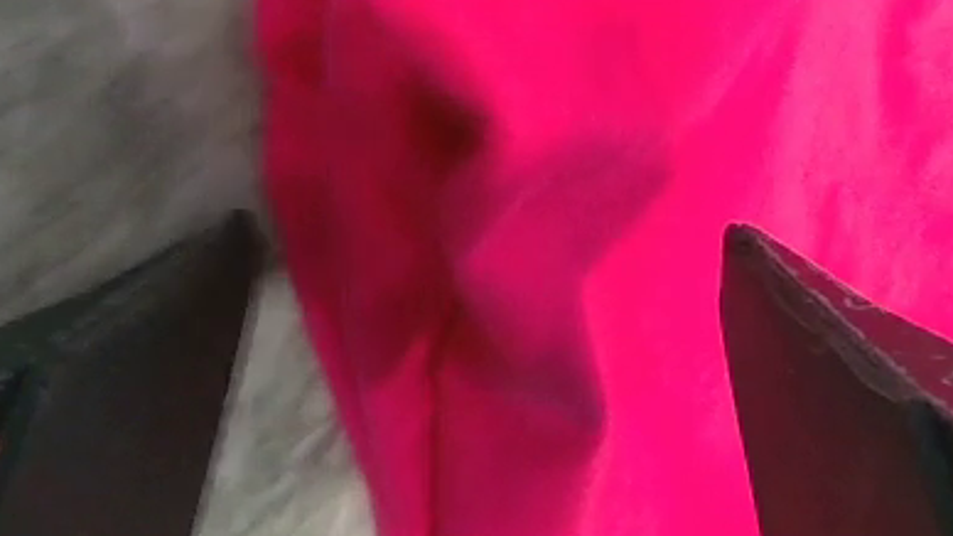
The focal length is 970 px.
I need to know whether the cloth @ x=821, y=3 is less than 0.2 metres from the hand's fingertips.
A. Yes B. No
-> A. Yes
